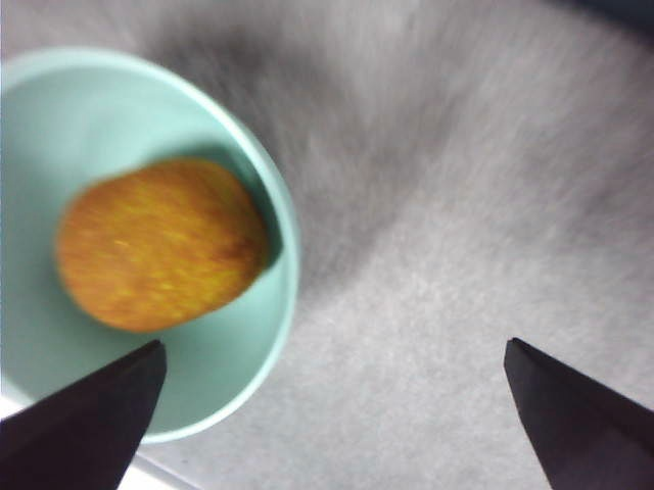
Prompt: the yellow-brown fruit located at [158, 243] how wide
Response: 6.8 centimetres.

